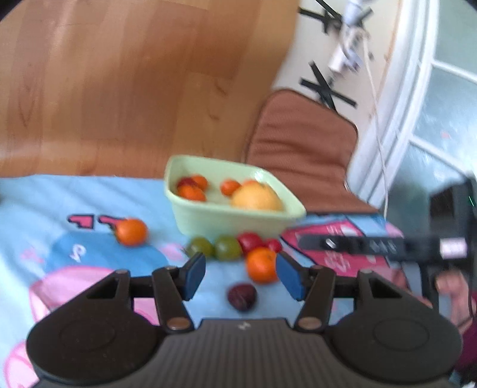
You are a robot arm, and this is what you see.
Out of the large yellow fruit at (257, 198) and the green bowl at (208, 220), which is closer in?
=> The green bowl.
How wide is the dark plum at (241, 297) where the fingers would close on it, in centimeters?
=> ~2.7 cm.
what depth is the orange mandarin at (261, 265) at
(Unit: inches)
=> ~8.3 in.
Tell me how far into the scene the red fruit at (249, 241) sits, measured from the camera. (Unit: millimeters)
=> ~245 mm.
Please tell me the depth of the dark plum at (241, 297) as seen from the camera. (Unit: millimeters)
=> ~177 mm.
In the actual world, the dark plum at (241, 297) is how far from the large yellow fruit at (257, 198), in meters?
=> ~0.131 m.
